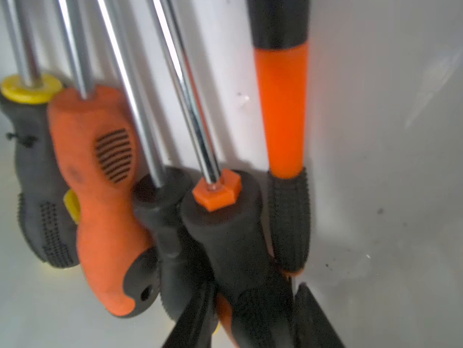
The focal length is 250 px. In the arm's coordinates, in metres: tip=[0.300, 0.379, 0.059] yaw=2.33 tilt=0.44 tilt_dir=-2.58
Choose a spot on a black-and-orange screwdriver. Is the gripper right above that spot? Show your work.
Black-and-orange screwdriver: pixel (242, 244)
Going straight down, the gripper lands at: (254, 299)
Gap right in the picture ≈ -0.006 m
Gap up in the picture ≈ 0.026 m
Picture right, in the arm's axes = (cos(yaw), sin(yaw)) = (cos(2.33), sin(2.33)) = (-0.688, 0.725)
Picture up, in the arm's axes = (-sin(yaw), cos(yaw)) = (-0.725, -0.688)
Move = gap right · picture right + gap up · picture up = -0.006 · (-0.688, 0.725) + 0.026 · (-0.725, -0.688) = (-0.015, -0.022) m
New position = tip + move = (0.300, 0.379) + (-0.015, -0.022) = (0.285, 0.357) m
Length of the move = √((-0.015)² + (-0.022)²) = 0.027 m
Lined up (within 0.02 m)? 0.027 ≥ 0.02, so no
